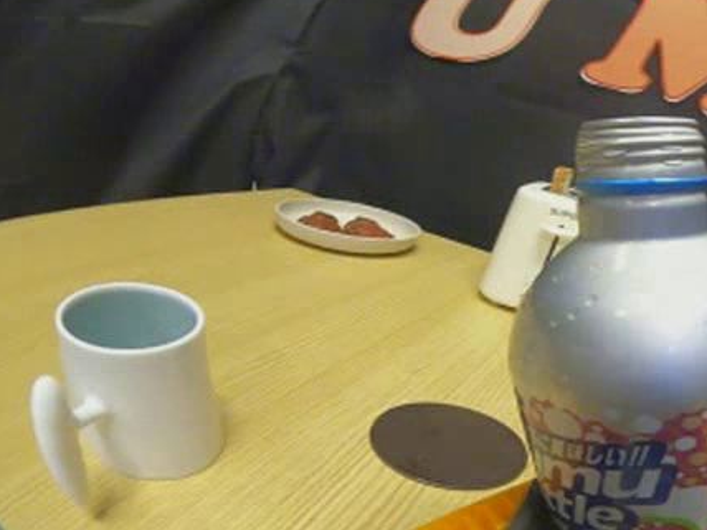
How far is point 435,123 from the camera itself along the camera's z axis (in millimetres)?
991

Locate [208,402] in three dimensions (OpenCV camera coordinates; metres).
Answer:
(-0.090, 0.080, 0.282)

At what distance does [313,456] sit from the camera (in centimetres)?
31.6

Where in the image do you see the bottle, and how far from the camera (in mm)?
(653,397), 86 mm

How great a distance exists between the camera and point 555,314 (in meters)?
0.104

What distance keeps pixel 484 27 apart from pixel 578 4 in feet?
0.616

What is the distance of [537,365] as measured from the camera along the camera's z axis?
0.107 meters

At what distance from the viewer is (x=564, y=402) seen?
0.330 feet

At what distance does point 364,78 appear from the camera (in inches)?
41.99

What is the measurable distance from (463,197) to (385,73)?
357 mm

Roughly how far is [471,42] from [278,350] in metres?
0.793

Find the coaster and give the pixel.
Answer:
(448, 444)

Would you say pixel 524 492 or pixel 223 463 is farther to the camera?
pixel 223 463

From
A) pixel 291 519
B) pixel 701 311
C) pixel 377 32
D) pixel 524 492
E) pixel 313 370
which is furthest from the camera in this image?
pixel 377 32

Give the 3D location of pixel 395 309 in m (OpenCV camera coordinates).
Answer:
(0.046, 0.054, 0.580)

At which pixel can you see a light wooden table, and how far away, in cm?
(316, 347), 46.4 cm

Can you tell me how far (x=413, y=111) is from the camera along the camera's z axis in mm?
1020

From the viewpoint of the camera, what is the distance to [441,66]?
3.218 feet

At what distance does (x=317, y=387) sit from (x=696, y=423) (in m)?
0.339

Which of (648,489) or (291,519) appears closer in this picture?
(648,489)

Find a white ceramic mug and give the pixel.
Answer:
(136, 382)
